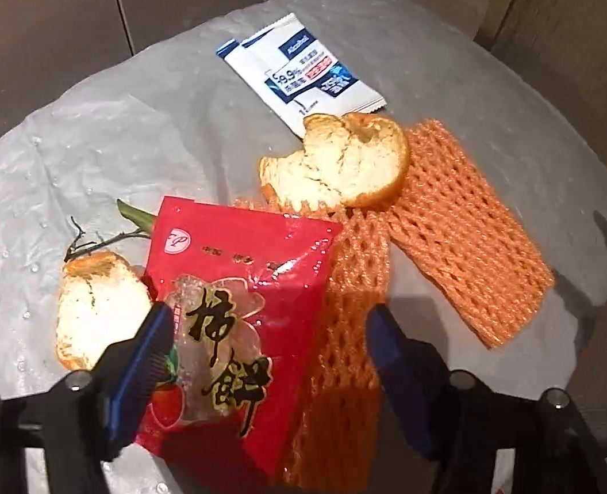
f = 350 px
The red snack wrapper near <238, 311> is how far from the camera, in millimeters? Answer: Roughly 134mm.
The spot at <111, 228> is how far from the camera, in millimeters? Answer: Roughly 170mm.
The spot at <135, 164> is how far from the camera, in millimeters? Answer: Roughly 186mm.
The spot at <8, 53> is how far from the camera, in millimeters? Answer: Roughly 194mm.
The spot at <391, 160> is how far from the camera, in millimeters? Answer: Roughly 168mm.
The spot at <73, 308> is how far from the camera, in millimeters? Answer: Roughly 140mm.
